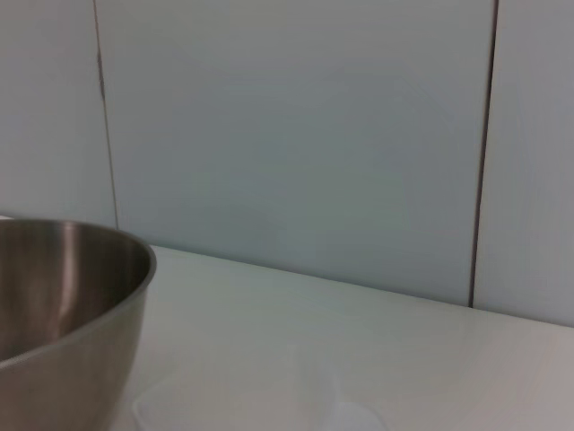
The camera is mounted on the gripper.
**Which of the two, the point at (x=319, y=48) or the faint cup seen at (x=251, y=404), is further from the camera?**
the point at (x=319, y=48)

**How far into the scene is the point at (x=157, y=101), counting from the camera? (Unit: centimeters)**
55.8 cm

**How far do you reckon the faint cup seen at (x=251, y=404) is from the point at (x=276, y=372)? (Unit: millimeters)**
38 mm

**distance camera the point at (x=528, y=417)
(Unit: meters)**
0.306 m

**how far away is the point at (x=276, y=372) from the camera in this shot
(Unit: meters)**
0.352 m

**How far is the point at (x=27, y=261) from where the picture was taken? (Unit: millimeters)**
339 mm

